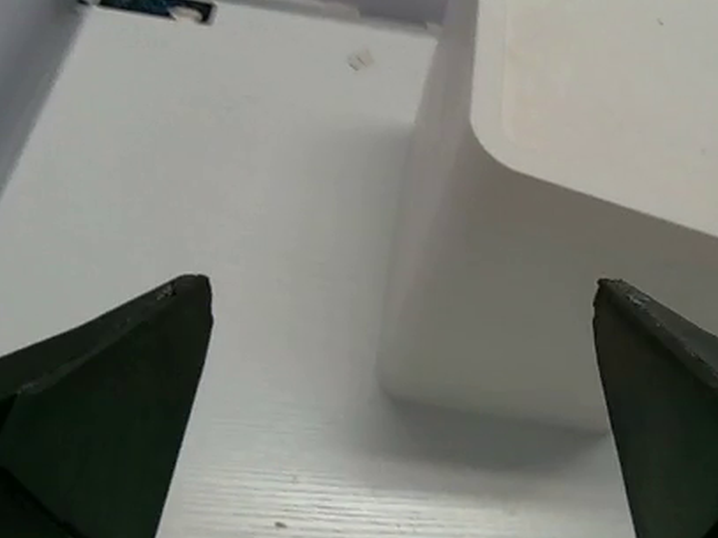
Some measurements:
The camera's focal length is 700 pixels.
Operator: how much deeper in the frame is the surface at <415, 50> than the surface at <189, 528>
Robot: 23.8 centimeters
Operator: Less than 100 centimeters between the lens and the surface at <122, 140>? Answer yes or no.
Robot: yes
Operator: what depth is the surface at <112, 341> at
Robot: 11.0 centimeters
